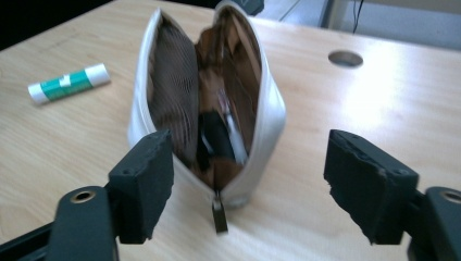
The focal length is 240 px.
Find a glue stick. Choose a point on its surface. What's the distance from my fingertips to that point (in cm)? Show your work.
Where the fingertips would meet: pixel (248, 148), depth ≈ 11.2 cm
Glue stick: pixel (75, 82), depth ≈ 31.5 cm
Forward = object depth - fingertip depth = 31.5 - 11.2 = 20.3 cm
Right of the fingertips ≈ -21.6 cm
Down from the fingertips ≈ -7.4 cm
Distance = √(forward² + right² + down²) = √(20.3² + (-21.6)² + (-7.4)²) = 30.6 cm
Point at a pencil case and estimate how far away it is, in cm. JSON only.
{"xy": [187, 88], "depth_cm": 22.9}
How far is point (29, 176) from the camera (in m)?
0.241
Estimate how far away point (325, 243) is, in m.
0.184
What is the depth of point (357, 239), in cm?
18.4
